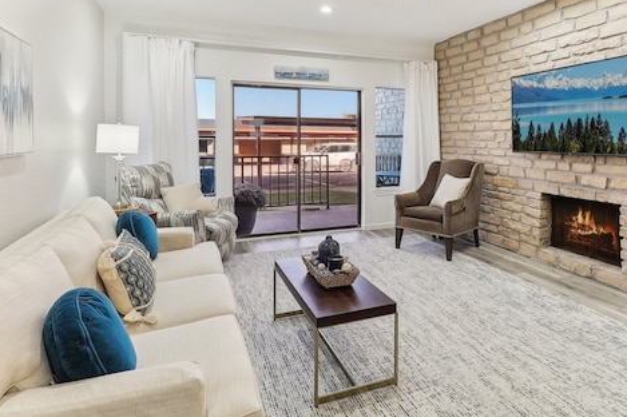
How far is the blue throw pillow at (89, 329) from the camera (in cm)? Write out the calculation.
Edges: (76, 287), (94, 378)
Real size ≈ 27.6 cm
Apparent size = √((94 − 76)² + (378 − 287)²) = 93 px
Focal length ≈ 410 px
Distance = focal length × real size / apparent size = 410 × 27.6 / 93 = 121.7 cm
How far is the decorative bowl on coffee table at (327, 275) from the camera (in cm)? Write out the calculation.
Edges: (306, 268), (360, 273)
Real size ≈ 30.5 cm
Apparent size = √((360 − 306)² + (273 − 268)²) = 54 px
Distance = focal length × real size / apparent size = 410 × 30.5 / 54 = 231.6 cm
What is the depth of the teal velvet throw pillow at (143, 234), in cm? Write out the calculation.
Edges: (117, 217), (158, 248)
Real size ≈ 32.7 cm
Apparent size = √((158 − 117)² + (248 − 217)²) = 51 px
Distance = focal length × real size / apparent size = 410 × 32.7 / 51 = 262.9 cm
